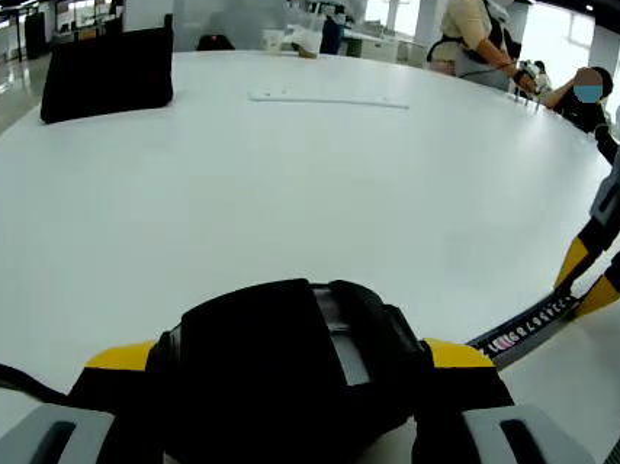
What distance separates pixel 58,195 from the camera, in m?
0.231m
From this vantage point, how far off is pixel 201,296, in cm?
18.2cm
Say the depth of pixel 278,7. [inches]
38.3in
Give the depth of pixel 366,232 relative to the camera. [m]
0.251m
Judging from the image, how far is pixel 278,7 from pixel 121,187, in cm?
110.7cm
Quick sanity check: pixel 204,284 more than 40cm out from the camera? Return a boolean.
False
